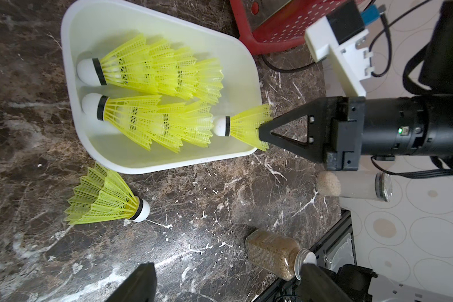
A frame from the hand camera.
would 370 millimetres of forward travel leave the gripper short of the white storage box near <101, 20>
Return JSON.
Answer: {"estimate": false}
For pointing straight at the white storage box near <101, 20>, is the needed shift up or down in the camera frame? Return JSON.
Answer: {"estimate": "up"}
